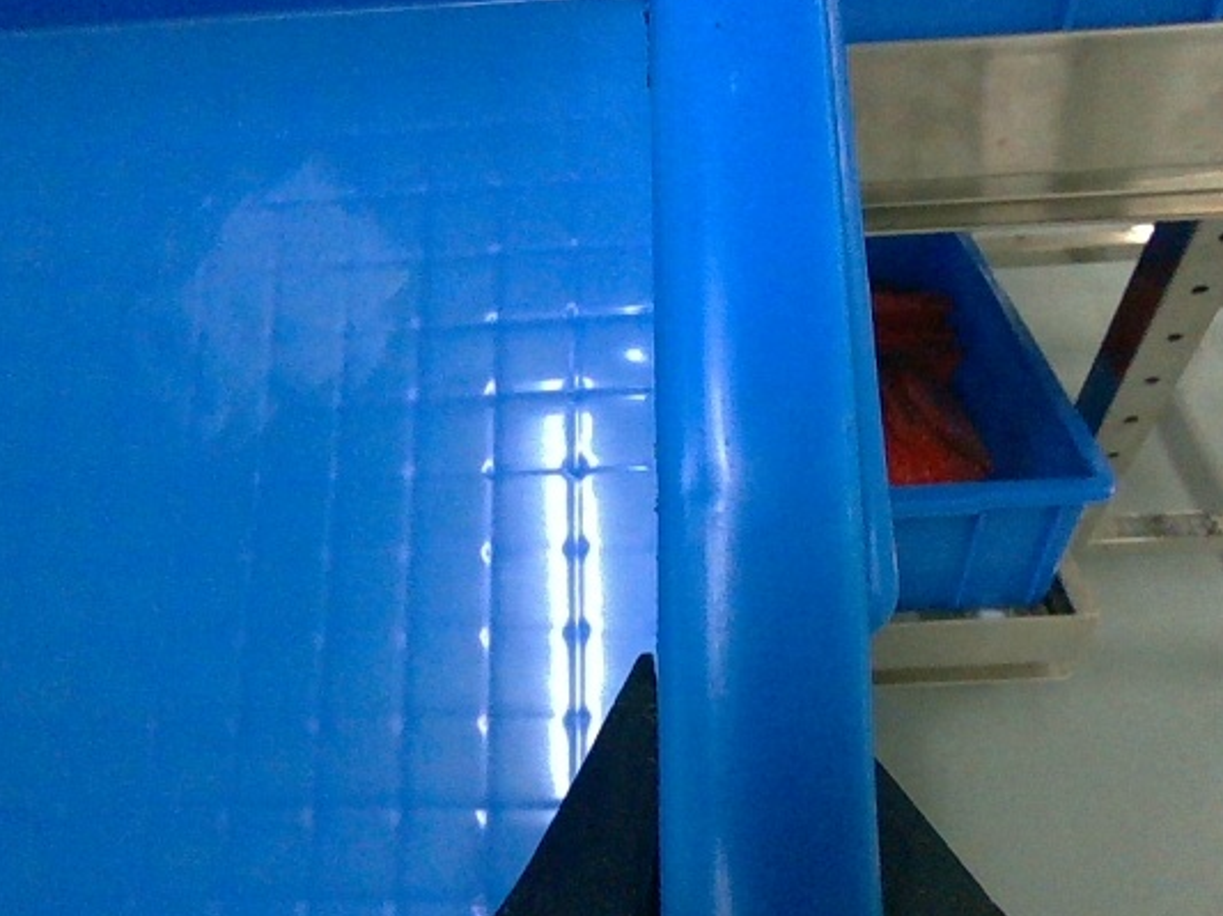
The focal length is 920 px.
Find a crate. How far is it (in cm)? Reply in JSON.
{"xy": [980, 545], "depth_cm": 84.5}
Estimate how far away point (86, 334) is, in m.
0.26
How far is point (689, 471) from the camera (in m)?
0.07
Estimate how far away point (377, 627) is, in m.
0.23
